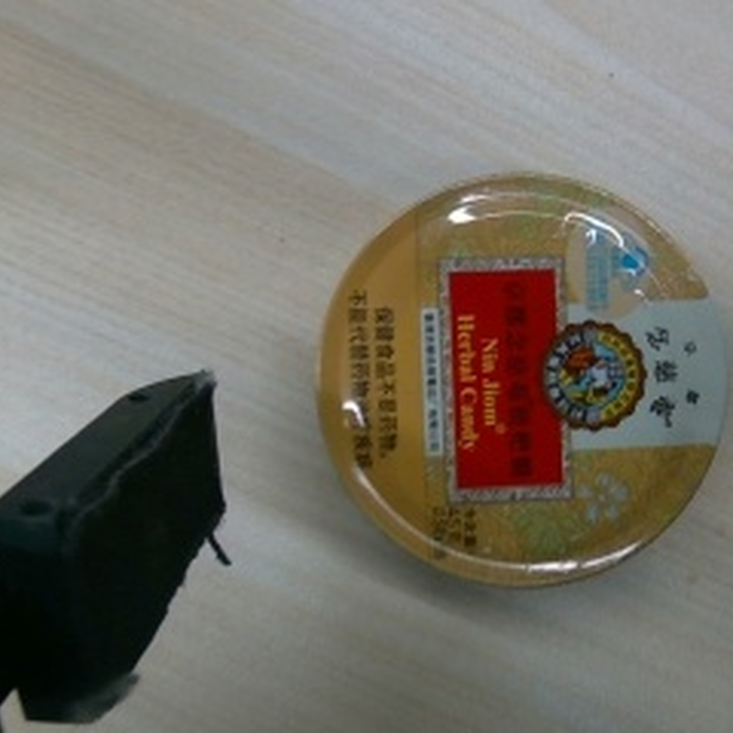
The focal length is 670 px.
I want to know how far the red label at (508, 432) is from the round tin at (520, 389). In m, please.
0.007 m.
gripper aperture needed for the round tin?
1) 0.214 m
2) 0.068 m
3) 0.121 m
2
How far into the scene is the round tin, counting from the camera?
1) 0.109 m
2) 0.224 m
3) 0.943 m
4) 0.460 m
1
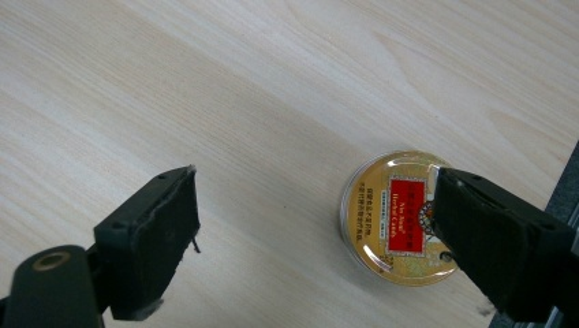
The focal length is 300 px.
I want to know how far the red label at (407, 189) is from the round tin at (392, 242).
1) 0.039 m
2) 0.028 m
2
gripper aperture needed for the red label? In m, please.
0.014 m.
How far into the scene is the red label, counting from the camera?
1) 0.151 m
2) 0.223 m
1
